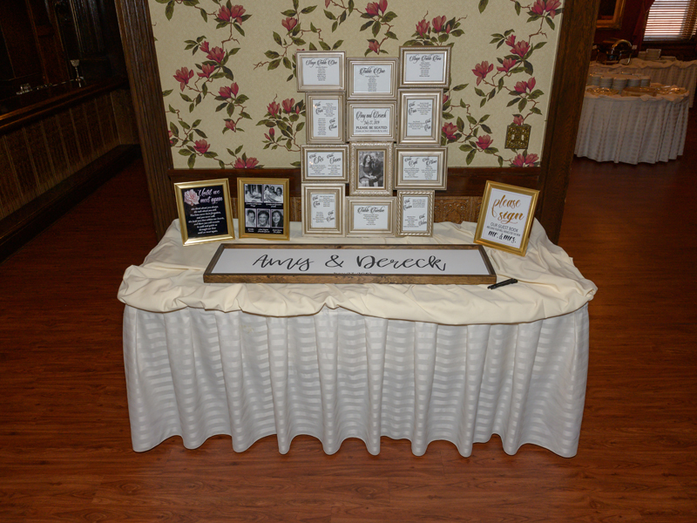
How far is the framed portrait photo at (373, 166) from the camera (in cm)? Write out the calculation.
Edge pixels: (370, 142), (370, 196)
Actual size across the view ~ 18.3 cm
Apparent size = 196 - 142 = 54 px
Focal length ~ 510 px
Distance = focal length * actual size / apparent size = 510 * 18.3 / 54 = 172.8 cm
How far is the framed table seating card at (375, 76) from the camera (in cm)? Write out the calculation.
Edge pixels: (347, 78), (397, 78)
Actual size across the view ~ 16.1 cm
Apparent size = 397 - 347 = 50 px
Distance = focal length * actual size / apparent size = 510 * 16.1 / 50 = 164.2 cm
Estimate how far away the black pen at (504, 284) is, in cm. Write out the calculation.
Edge pixels: (487, 287), (517, 279)
Actual size across the view ~ 9.2 cm
Apparent size = sqrt((517 - 487)**2 + (287 - 279)**2) = 31 px
Distance = focal length * actual size / apparent size = 510 * 9.2 / 31 = 151.4 cm
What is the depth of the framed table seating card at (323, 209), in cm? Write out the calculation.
Edge pixels: (323, 183), (323, 235)
Actual size across the view ~ 18.3 cm
Apparent size = 235 - 183 = 52 px
Distance = focal length * actual size / apparent size = 510 * 18.3 / 52 = 179.5 cm
